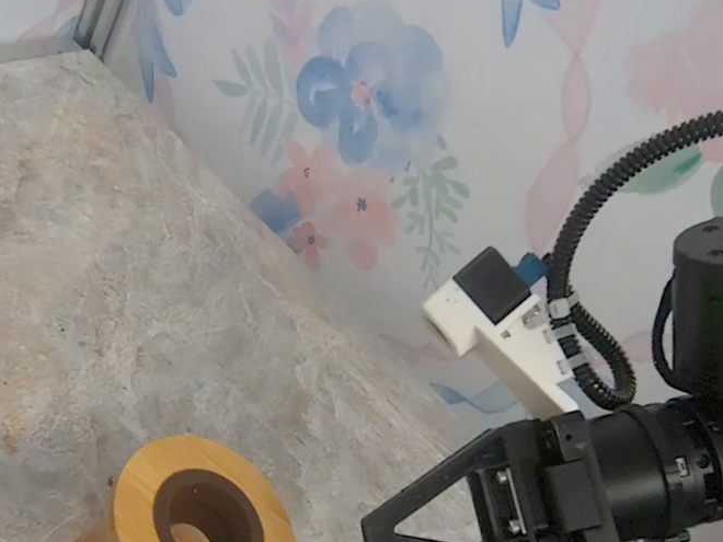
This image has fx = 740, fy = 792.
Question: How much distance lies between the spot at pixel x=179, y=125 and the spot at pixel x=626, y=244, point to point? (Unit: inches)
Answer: about 18.6 inches

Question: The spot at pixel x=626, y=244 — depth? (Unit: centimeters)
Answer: about 69.1 centimeters

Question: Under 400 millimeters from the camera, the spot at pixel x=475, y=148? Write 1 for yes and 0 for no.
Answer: 0

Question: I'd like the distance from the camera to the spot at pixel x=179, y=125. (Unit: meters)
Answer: about 0.828 meters

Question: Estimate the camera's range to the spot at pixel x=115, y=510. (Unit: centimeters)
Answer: about 31.5 centimeters

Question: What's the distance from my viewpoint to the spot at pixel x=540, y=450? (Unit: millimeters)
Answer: about 345 millimeters

